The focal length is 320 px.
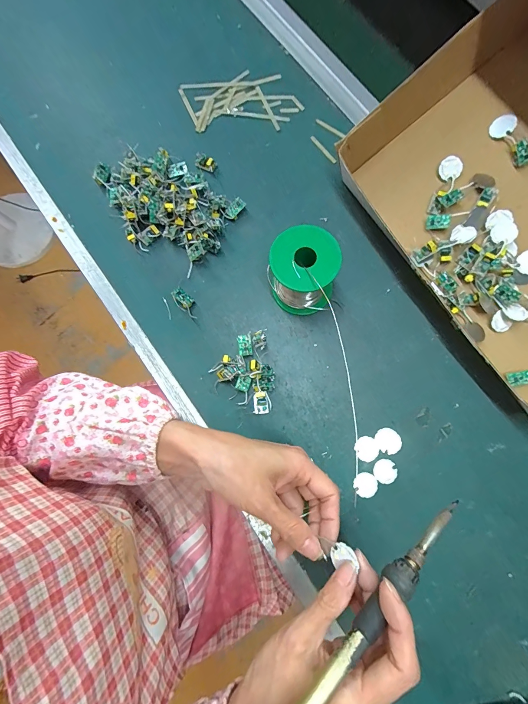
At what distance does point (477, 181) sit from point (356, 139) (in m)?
0.143

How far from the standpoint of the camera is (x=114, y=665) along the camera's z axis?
0.661 feet

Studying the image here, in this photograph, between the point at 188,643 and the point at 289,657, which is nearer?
the point at 289,657

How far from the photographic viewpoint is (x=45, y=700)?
16.3cm

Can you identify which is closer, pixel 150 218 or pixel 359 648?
pixel 359 648

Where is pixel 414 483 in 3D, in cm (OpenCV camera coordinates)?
(15.9, 13.9, 32.8)

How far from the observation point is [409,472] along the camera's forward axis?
0.332 metres

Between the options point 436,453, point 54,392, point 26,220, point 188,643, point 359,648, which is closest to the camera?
point 359,648

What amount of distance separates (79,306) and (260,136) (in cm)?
94.0

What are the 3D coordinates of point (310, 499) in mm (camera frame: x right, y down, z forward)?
(42, 130, 277)

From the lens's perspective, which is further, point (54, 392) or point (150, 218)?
point (150, 218)

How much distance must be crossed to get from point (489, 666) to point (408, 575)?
200mm

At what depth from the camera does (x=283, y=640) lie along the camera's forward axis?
0.212m

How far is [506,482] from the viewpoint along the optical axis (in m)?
0.325

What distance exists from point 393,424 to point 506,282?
0.192 m

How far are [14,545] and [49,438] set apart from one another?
10.7 cm

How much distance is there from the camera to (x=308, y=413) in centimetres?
35.4

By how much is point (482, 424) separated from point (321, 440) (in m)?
0.176

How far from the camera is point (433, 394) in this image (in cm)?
34.8

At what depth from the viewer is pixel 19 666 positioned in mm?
163

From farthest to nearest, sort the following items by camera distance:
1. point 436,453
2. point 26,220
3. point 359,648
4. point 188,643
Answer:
point 26,220, point 188,643, point 436,453, point 359,648

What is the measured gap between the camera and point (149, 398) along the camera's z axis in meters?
0.284

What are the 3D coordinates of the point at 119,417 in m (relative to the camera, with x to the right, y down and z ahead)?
(-0.117, 0.055, 0.269)
